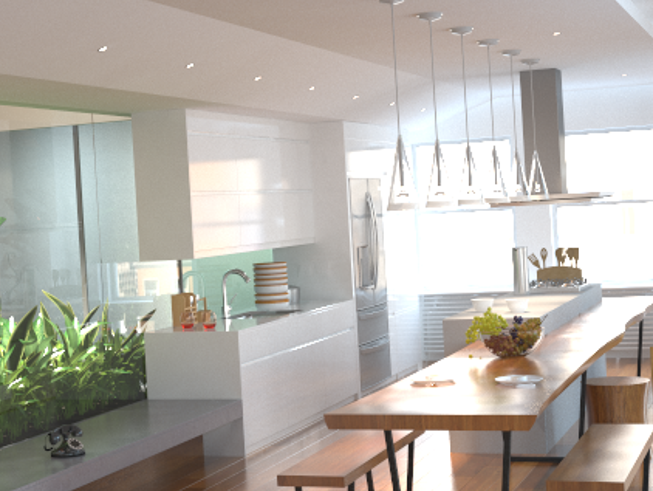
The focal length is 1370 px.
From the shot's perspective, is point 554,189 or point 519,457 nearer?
point 519,457

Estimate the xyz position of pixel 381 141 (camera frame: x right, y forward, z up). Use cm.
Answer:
(48, 1221, 92)

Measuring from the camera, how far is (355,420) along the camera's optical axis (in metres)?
5.76

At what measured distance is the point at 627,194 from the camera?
13.2 m

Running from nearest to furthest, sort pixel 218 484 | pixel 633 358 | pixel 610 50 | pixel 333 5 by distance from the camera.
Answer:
pixel 333 5
pixel 218 484
pixel 610 50
pixel 633 358

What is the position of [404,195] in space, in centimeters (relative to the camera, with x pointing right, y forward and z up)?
(35, 631, 23)

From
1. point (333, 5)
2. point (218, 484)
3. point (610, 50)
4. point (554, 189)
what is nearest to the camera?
point (333, 5)

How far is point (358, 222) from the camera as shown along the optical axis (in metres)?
11.4

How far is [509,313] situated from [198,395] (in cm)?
207

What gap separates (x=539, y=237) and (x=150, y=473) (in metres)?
6.16

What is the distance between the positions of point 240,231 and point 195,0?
3.74 meters

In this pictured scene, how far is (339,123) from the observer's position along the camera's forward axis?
1117 centimetres

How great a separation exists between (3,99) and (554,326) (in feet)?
12.5

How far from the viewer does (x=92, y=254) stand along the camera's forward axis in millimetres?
8423

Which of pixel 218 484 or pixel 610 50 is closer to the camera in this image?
pixel 218 484

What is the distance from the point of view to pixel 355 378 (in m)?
11.1

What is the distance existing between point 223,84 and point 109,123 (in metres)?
0.97

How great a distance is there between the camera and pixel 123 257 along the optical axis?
8824 millimetres

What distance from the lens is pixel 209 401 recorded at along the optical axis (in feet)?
28.8

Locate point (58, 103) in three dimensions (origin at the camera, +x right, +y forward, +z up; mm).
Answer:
(-1560, 7874, 827)

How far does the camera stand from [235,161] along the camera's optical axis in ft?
31.7

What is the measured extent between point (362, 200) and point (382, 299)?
0.97 metres
